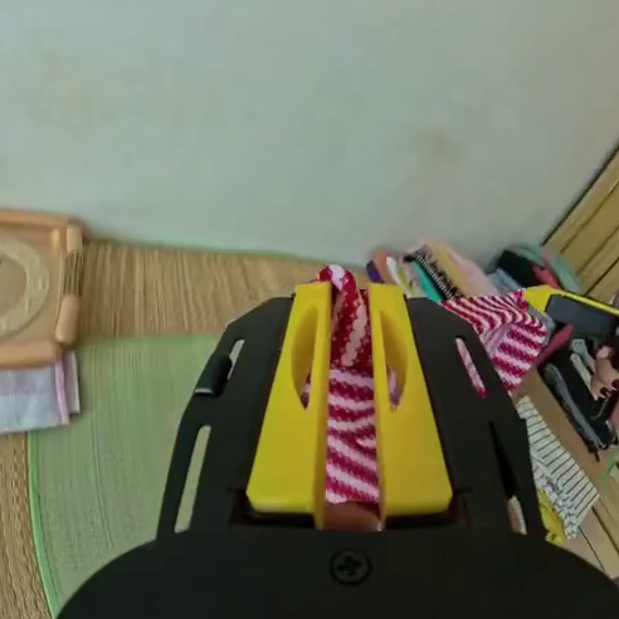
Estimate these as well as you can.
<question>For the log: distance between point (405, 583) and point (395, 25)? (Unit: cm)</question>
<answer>119.9 cm.</answer>
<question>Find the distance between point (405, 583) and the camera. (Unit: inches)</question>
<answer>1.8 in.</answer>
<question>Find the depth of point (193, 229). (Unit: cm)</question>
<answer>112.9 cm.</answer>
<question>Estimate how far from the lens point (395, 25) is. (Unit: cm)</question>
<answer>82.5 cm.</answer>
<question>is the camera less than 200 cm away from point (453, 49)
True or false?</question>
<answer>True.</answer>
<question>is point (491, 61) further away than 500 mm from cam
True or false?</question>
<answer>True.</answer>
